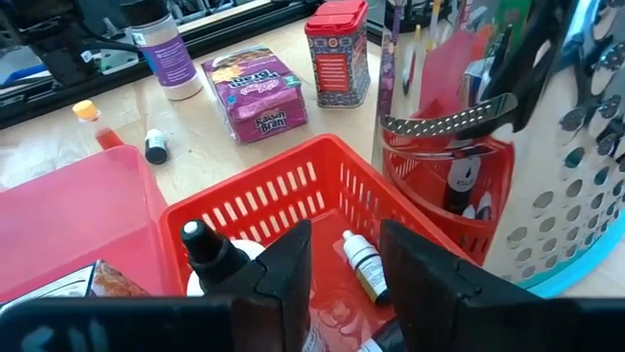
Query: In gripper-forward terms, how far away is the small red basket seen at (265, 191) from the tips (centimeters)?
Result: 8.1
Query: Do we move right or left to line up with the small red basket seen at (265, 191)?
Result: left
